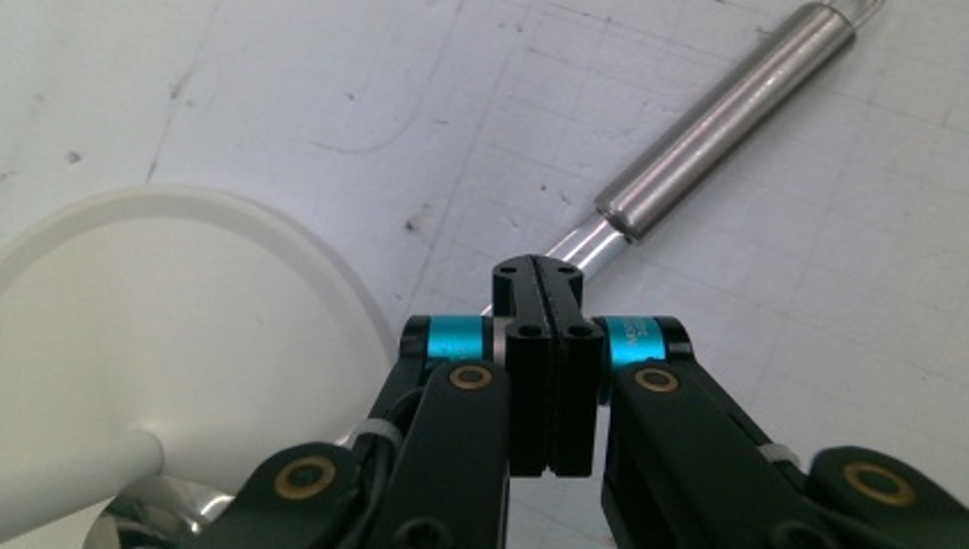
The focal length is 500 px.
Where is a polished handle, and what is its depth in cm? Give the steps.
Location: (723, 117)
Edge pixels: (717, 83), (755, 123)
Apparent size = sqrt((755 - 717)^2 + (123 - 83)^2) = 55 px
True size ≈ 2.0 cm
Depth = focal length * true size / apparent size = 500 * 2.0 / 55 = 18.2 cm
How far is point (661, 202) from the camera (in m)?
0.169
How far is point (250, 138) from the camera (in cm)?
20.4
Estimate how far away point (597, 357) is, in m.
0.074
